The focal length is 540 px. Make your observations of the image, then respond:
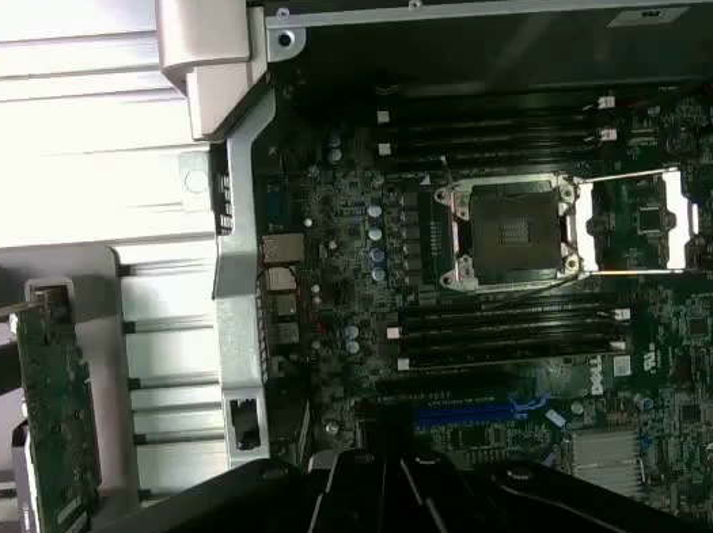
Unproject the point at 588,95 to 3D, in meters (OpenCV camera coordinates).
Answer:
(0.151, -0.111, 0.346)

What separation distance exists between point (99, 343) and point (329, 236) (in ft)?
0.574

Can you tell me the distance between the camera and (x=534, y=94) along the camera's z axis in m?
0.347

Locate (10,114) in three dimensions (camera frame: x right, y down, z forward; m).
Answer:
(-0.238, -0.105, 0.362)

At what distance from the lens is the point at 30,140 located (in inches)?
14.27

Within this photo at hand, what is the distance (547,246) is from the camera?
13.84 inches

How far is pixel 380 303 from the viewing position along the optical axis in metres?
0.353

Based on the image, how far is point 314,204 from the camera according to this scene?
0.349 meters

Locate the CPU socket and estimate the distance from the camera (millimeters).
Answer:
(508, 232), 351 millimeters

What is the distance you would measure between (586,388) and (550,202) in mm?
127

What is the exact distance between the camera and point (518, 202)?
351 millimetres

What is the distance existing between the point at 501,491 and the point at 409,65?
0.231 metres

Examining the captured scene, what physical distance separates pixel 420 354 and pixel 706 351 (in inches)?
7.71

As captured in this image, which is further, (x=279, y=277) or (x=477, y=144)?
(x=477, y=144)

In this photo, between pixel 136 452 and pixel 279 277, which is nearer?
pixel 279 277

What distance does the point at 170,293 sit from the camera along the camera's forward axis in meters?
0.368

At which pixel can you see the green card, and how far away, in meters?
[56,408], 0.308 meters

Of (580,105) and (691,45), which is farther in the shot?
(580,105)

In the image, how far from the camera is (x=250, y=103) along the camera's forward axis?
0.211 metres
